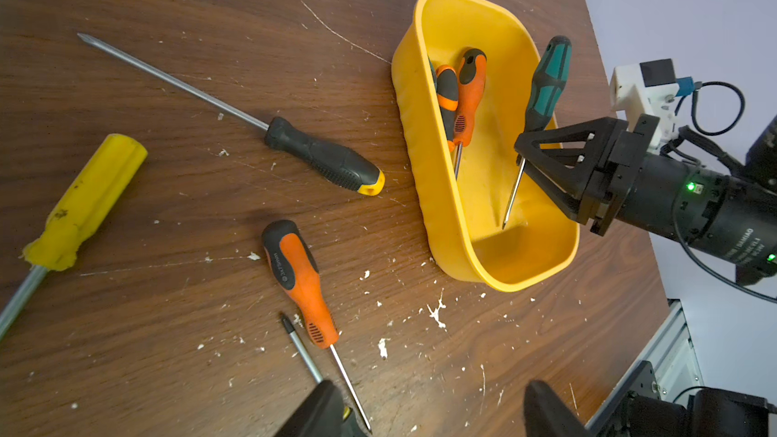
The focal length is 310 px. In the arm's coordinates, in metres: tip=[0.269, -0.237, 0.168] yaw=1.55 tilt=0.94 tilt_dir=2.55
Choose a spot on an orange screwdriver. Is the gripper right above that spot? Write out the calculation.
Orange screwdriver: pixel (300, 279)
Going straight down, the gripper lands at: (301, 341)
Offset right in the picture ≈ -0.010 m
Offset up in the picture ≈ 0.037 m
Picture right, in the arm's axes = (cos(yaw), sin(yaw)) = (cos(1.55), sin(1.55)) = (0.021, 1.000)
Picture up, in the arm's axes = (-sin(yaw), cos(yaw)) = (-1.000, 0.021)
Move = offset right * picture right + offset up * picture up = -0.010 * (0.021, 1.000) + 0.037 * (-1.000, 0.021) = (-0.037, -0.009) m
Goal = tip + move = (0.269, -0.237) + (-0.037, -0.009) = (0.232, -0.246) m
Distance to move = sqrt((-0.037)^2 + (-0.009)^2) = 0.038 m
Lined up (within 0.02 m)? 0.038 >= 0.02, so no
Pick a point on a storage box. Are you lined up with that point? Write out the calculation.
Storage box: pixel (411, 112)
Going straight down, the gripper lands at: (301, 341)
Offset right in the picture ≈ 0.063 m
Offset up in the picture ≈ 0.168 m
Picture right, in the arm's axes = (cos(yaw), sin(yaw)) = (cos(1.55), sin(1.55)) = (0.021, 1.000)
Picture up, in the arm's axes = (-sin(yaw), cos(yaw)) = (-1.000, 0.021)
Move = offset right * picture right + offset up * picture up = 0.063 * (0.021, 1.000) + 0.168 * (-1.000, 0.021) = (-0.167, 0.067) m
Goal = tip + move = (0.269, -0.237) + (-0.167, 0.067) = (0.102, -0.170) m
Distance to move = sqrt((-0.167)^2 + 0.067^2) = 0.180 m
Lined up (within 0.02 m)? 0.180 >= 0.02, so no
